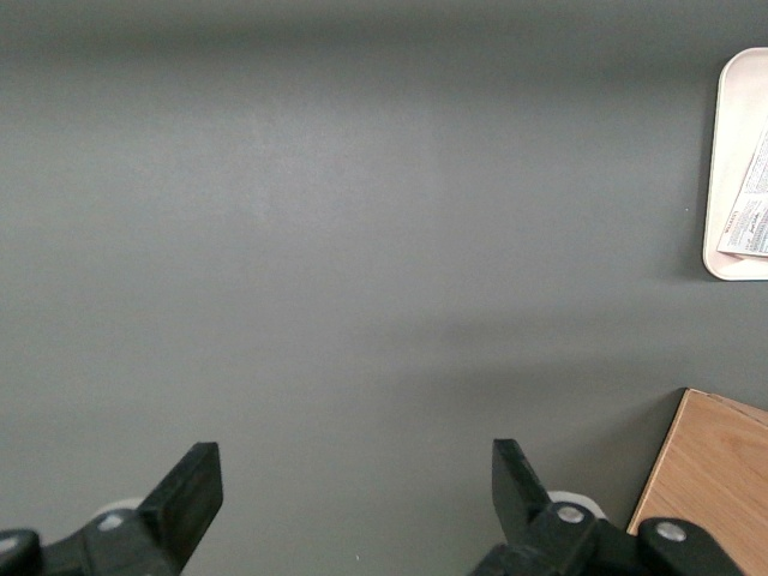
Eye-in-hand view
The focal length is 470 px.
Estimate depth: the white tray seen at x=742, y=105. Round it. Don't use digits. twenty-one inches
